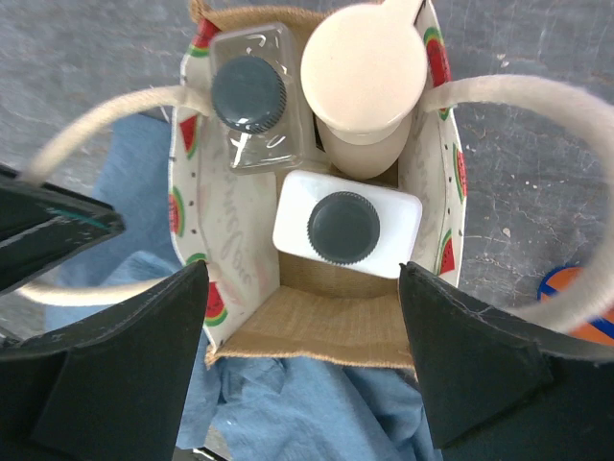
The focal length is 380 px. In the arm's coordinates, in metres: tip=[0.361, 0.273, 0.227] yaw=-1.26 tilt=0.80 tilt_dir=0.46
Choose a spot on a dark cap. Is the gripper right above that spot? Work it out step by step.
Dark cap: at (342, 226)
Spot straight below the gripper: (313, 258)
Offset right in the image ≈ 0.015 m
Offset up in the image ≈ 0.016 m
Image right, in the arm's axes = (cos(yaw), sin(yaw)) = (cos(-1.26), sin(-1.26)) = (0.306, -0.952)
Image up, in the arm's axes = (-sin(yaw), cos(yaw)) = (0.952, 0.306)
Move = offset right · image right + offset up · image up = 0.015 · (0.306, -0.952) + 0.016 · (0.952, 0.306) = (0.020, -0.009) m
Goal = tip + move = (0.361, 0.273) + (0.020, -0.009) = (0.381, 0.264) m
Distance to move = √(0.020² + (-0.009)²) = 0.022 m
Lined up (within 0.02 m)? 0.022 ≥ 0.02, so no
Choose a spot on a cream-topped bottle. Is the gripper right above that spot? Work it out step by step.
Cream-topped bottle: at (365, 73)
Spot straight below the gripper: (313, 258)
Offset right in the image ≈ 0.024 m
Offset up in the image ≈ 0.077 m
Image right, in the arm's axes = (cos(yaw), sin(yaw)) = (cos(-1.26), sin(-1.26)) = (0.306, -0.952)
Image up, in the arm's axes = (-sin(yaw), cos(yaw)) = (0.952, 0.306)
Move = offset right · image right + offset up · image up = 0.024 · (0.306, -0.952) + 0.077 · (0.952, 0.306) = (0.081, 0.001) m
Goal = tip + move = (0.361, 0.273) + (0.081, 0.001) = (0.442, 0.274) m
Distance to move = √(0.081² + 0.001²) = 0.081 m
Lined up (within 0.02 m)? 0.081 ≥ 0.02, so no
